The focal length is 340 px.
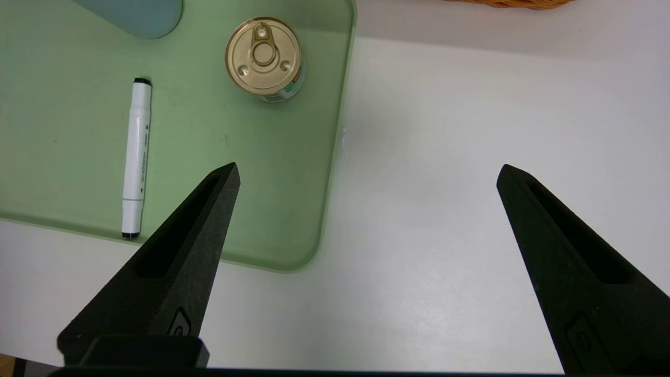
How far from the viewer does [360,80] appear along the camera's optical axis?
316 mm

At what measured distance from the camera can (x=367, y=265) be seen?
312 millimetres

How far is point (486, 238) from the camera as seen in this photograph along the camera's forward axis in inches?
11.87

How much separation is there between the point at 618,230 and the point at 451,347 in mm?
176

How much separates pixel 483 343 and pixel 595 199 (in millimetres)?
159

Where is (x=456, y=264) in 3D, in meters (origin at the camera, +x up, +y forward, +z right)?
(-0.066, 0.304, 0.107)

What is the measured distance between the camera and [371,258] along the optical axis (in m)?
0.312

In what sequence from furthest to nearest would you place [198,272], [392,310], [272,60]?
[392,310] > [272,60] > [198,272]

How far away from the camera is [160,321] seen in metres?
0.065

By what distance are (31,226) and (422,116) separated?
41.1 cm

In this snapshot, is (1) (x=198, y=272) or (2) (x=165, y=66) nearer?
(1) (x=198, y=272)

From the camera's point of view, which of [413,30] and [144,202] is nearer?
[413,30]

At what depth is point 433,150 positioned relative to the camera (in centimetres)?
30.8

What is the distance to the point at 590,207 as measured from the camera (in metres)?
0.293

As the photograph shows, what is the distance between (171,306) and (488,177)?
29.0cm

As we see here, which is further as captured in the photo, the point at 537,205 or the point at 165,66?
the point at 165,66

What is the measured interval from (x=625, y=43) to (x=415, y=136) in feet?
0.642

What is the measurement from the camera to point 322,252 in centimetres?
31.7

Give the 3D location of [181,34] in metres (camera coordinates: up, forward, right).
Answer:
(0.154, 0.333, -0.154)

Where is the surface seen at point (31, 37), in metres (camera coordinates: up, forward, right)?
(0.159, 0.350, -0.318)

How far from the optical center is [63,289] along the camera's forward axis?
346mm

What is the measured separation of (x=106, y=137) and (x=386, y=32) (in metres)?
0.295

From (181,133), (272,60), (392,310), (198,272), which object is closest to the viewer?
(198,272)
